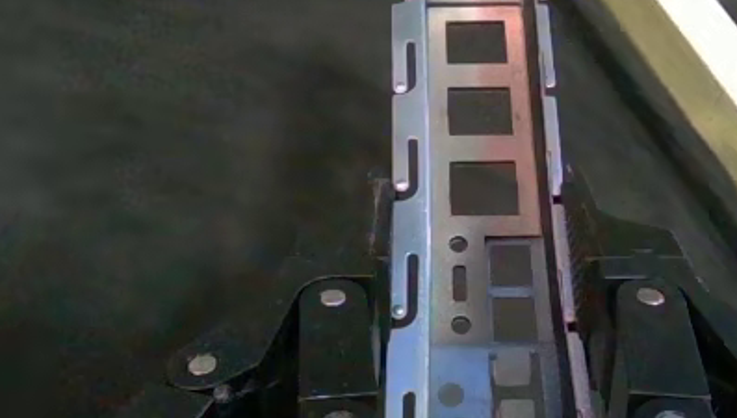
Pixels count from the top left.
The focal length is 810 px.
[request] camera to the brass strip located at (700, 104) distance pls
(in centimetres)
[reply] approximately 36.4 centimetres
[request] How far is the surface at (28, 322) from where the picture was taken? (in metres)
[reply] approximately 0.195 metres
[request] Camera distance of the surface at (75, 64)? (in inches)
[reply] approximately 9.3 inches
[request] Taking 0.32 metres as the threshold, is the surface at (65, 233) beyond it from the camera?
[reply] no
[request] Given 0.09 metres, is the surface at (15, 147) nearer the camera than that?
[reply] no
